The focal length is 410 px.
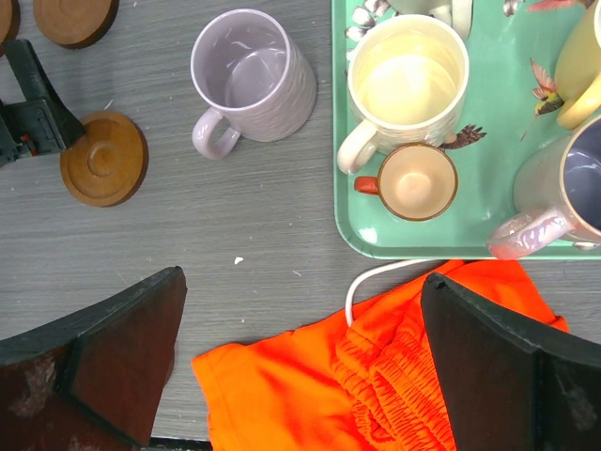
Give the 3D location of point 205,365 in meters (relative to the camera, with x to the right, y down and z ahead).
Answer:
(-0.098, 0.146, 0.421)

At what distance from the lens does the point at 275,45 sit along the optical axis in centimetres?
41.3

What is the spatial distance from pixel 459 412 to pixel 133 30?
512 mm

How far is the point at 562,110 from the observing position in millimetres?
325

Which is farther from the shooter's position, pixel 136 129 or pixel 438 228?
pixel 136 129

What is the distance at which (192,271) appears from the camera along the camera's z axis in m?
0.440

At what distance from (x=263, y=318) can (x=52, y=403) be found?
352 millimetres

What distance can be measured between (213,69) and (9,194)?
317 mm

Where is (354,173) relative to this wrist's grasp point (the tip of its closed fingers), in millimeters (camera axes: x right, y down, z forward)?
(49, -67, 220)

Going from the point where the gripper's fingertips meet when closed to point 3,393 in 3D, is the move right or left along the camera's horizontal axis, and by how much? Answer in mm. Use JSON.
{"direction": "left", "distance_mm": 45}

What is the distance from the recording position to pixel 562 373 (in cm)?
6.7

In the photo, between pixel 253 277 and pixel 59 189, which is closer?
pixel 253 277

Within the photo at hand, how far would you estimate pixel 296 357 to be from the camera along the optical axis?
0.398 m

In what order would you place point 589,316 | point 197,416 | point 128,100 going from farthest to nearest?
point 128,100
point 197,416
point 589,316

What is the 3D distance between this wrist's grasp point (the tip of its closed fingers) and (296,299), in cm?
26.9

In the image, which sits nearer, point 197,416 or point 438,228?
point 438,228

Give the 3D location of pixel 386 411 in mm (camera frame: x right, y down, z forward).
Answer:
(71, 152, 329)

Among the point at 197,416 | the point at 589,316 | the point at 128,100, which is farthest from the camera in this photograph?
the point at 128,100

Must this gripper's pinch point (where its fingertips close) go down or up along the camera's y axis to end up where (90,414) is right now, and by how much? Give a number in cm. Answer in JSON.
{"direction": "down", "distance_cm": 2.0}

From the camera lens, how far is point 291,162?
42.0 cm

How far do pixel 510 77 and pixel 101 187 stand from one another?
43.7cm

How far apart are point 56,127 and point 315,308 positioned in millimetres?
303

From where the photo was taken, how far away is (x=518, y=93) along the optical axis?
1.207ft

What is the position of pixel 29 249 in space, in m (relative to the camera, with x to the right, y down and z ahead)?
(-0.327, 0.029, 0.492)

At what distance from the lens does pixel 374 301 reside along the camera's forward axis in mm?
386

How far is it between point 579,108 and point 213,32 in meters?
0.297

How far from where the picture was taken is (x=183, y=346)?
439 millimetres
